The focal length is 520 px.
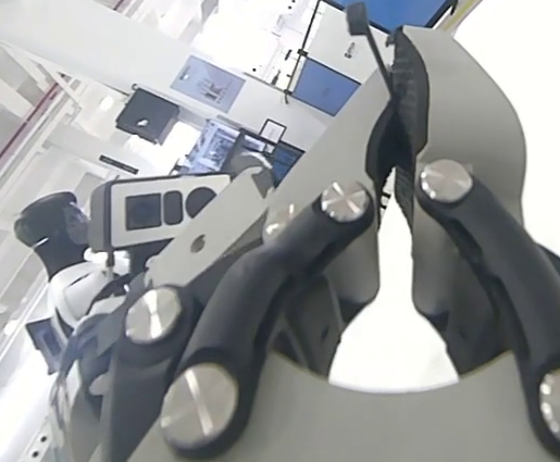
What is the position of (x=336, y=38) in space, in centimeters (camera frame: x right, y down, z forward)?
(48.1, -163.1, 400.4)

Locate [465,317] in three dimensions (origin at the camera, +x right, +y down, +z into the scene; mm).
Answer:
(34, 15, 91)

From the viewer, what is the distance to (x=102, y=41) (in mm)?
5382

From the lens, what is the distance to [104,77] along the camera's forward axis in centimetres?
545.3

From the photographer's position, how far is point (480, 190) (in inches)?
3.37

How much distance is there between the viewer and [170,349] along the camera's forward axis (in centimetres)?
8.4

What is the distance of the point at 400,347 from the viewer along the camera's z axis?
0.47m

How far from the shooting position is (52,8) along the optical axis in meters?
5.29

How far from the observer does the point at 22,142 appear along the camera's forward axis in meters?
6.82

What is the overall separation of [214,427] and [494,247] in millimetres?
46

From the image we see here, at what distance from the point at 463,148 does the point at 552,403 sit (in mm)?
49

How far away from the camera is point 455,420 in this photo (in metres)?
0.07

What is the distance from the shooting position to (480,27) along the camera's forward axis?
0.57 metres

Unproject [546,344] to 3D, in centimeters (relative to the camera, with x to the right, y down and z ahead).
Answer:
(3.7, 1.5, 6.8)
